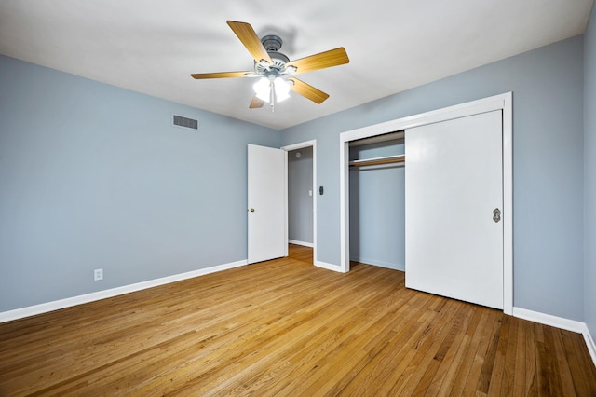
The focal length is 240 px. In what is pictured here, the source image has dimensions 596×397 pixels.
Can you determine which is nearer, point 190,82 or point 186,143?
point 190,82

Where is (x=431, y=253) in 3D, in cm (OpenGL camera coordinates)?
(165, -67, -292)

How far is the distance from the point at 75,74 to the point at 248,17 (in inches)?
90.2

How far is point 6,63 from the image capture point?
7.72ft

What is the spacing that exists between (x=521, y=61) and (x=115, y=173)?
467 cm

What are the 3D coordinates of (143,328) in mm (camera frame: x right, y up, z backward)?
(-1431, -1206, -2191)

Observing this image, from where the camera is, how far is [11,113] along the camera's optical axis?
2.38m

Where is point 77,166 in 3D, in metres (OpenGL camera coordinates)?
(-2.53, 0.37, -2.72)

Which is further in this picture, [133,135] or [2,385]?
[133,135]

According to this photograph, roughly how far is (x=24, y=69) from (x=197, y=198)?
2219 mm

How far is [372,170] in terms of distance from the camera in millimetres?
4141

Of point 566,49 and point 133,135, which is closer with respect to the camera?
point 566,49

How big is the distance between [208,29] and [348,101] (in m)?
2.11

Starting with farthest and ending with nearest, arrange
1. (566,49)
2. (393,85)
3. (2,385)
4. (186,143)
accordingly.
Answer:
(186,143), (393,85), (566,49), (2,385)

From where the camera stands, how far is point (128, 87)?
300cm

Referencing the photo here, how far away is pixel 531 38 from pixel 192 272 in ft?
15.6

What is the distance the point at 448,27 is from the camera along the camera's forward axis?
1.98 m

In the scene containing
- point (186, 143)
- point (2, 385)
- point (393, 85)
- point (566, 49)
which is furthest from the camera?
point (186, 143)

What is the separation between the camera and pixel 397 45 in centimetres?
220

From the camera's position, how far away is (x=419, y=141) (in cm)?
299

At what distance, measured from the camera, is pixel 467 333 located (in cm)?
207

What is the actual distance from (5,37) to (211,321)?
315 centimetres

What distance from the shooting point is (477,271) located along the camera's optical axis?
2584 millimetres
